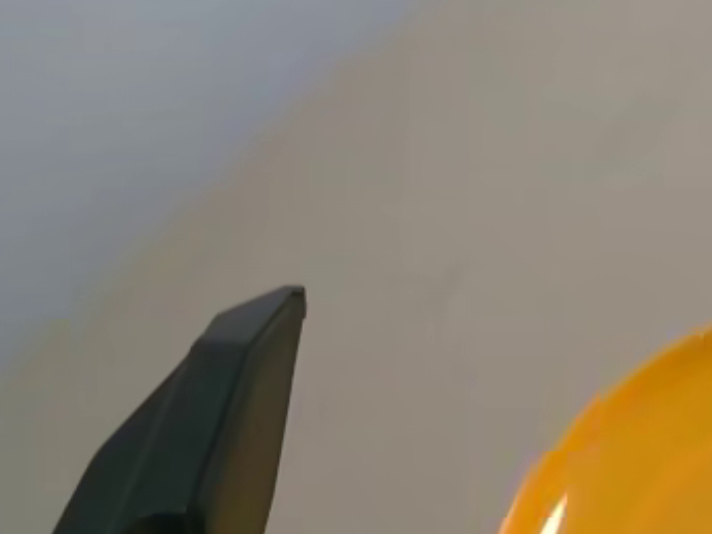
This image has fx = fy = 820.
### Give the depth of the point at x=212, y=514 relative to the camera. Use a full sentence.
The camera is separated from the point at x=212, y=514 by 84 mm.

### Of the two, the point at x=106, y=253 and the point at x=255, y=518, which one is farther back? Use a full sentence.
Depth comparison of the point at x=106, y=253 and the point at x=255, y=518: the farther is the point at x=106, y=253.

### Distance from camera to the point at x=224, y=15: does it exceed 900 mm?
No

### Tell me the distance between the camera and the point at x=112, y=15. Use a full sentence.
The range from the camera to the point at x=112, y=15 is 696 mm.

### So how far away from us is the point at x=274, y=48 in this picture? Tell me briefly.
The depth of the point at x=274, y=48 is 725 mm.

